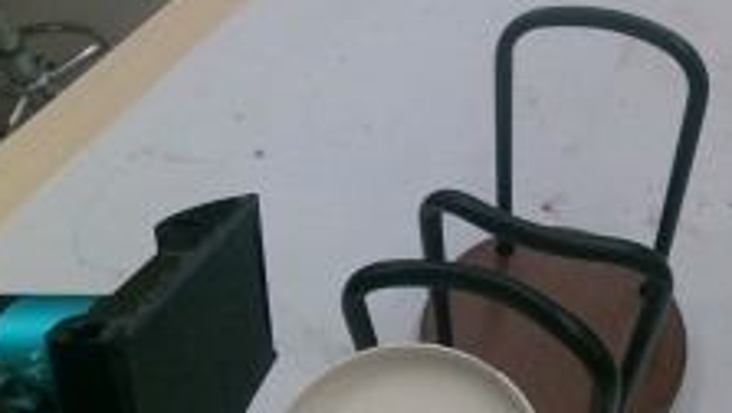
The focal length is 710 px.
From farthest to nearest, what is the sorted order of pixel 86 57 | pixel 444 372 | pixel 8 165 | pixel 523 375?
pixel 86 57 → pixel 8 165 → pixel 523 375 → pixel 444 372

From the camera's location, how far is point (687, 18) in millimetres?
413

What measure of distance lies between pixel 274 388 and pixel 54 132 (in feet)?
0.81

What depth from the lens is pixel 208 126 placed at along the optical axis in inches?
16.03

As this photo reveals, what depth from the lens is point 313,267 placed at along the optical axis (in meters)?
0.33

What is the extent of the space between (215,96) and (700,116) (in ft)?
0.94

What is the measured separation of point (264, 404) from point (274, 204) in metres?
0.11

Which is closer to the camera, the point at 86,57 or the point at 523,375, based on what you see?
the point at 523,375

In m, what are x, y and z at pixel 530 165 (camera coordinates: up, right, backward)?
(0.021, 0.084, -0.353)

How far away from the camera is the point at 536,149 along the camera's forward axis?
360mm

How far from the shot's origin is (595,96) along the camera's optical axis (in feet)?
1.25

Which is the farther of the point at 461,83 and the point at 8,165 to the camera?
the point at 8,165

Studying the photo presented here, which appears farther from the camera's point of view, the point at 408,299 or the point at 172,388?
the point at 408,299

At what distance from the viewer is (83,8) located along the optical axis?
5.297 ft

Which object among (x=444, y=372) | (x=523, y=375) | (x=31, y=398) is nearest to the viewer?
(x=31, y=398)

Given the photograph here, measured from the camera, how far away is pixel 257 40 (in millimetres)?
454

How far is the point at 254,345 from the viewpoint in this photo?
0.10 m

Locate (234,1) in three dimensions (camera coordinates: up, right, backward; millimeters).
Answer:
(142, -88, -515)

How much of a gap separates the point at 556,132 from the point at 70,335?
0.32 m

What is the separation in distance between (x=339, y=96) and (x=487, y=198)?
114 mm

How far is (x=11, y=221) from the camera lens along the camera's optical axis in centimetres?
37.9

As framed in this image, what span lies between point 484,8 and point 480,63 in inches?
2.19

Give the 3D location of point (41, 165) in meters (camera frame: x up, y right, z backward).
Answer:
(0.023, -0.181, -0.432)
